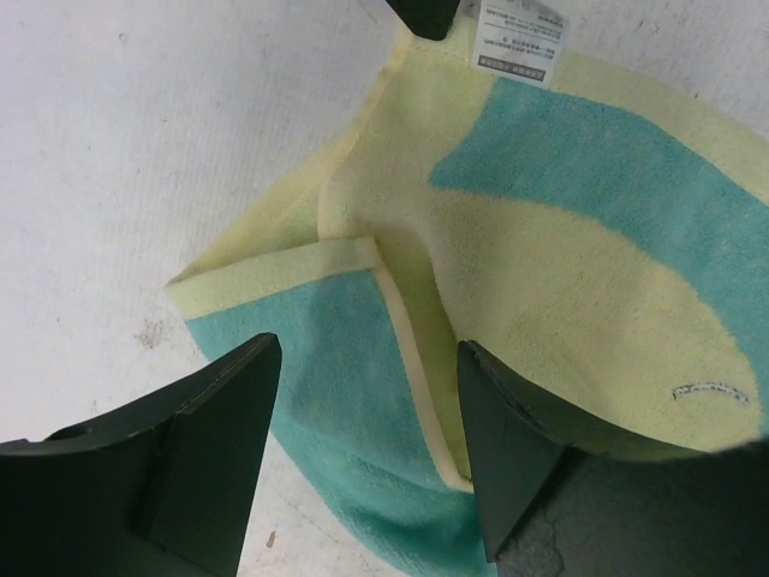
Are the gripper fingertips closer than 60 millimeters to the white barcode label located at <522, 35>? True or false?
False.
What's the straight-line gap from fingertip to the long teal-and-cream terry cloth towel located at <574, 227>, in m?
approx 0.102 meters
